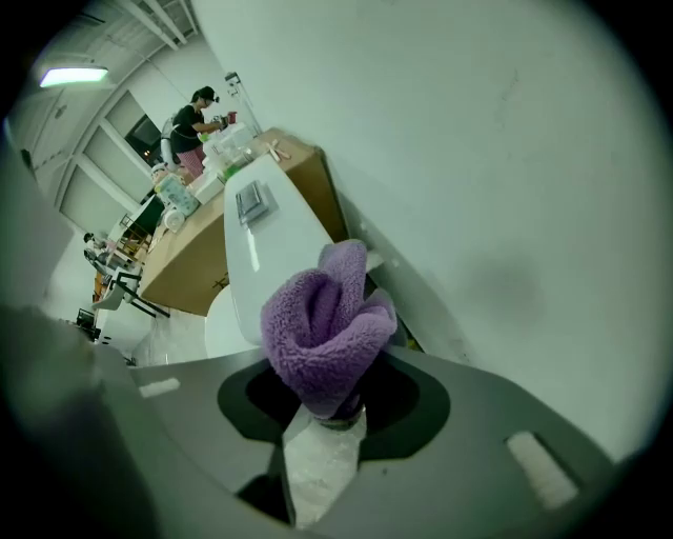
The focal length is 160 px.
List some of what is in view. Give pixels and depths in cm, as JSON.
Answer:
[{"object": "bunched cloth", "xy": [321, 327], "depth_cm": 7.4}, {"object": "tank", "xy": [253, 243], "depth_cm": 18.4}]

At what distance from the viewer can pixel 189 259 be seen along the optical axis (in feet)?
1.33

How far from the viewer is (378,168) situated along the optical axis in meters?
0.23

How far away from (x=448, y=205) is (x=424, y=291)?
220 mm

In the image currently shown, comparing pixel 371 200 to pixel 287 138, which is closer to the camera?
pixel 371 200

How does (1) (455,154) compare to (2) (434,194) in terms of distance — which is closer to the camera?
(1) (455,154)

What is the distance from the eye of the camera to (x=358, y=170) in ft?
0.98

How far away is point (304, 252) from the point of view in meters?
0.16

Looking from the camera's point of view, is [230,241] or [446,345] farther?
[446,345]

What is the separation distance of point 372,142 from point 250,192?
19.3 cm

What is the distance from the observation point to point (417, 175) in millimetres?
166

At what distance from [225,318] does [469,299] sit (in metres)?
0.71

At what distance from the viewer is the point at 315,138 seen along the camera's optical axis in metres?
0.37

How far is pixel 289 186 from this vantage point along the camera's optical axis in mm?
215

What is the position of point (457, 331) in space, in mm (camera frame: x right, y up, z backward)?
(245, -137, -256)

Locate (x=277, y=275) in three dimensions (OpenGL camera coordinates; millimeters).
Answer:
(-61, -13, -161)

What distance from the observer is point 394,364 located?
0.06 meters

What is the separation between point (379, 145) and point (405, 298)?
16.24 inches
